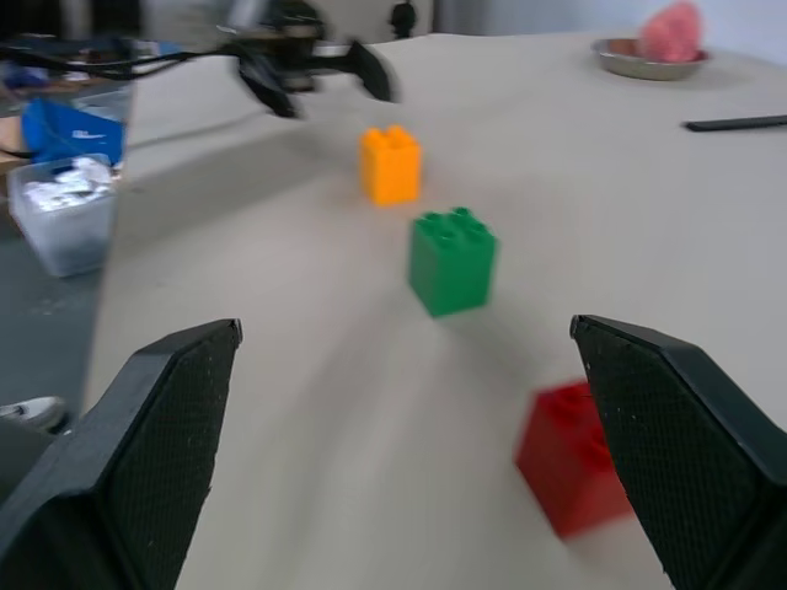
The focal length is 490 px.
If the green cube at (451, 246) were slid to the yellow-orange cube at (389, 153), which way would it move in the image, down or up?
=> up
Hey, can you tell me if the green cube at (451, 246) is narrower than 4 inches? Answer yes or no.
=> yes
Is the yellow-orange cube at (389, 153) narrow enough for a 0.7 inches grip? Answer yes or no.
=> no
